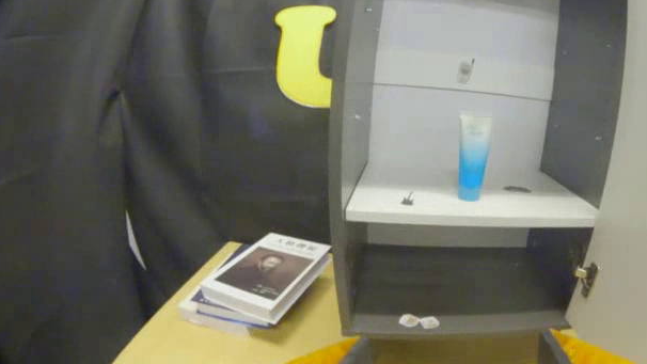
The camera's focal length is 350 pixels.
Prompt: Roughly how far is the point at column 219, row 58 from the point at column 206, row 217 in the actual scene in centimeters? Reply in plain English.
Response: That's roughly 56.2 centimeters.

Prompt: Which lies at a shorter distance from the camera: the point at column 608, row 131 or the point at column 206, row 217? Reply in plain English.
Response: I'd say the point at column 608, row 131.

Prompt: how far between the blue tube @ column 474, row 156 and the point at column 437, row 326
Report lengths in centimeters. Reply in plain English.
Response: approx 30.8 centimeters

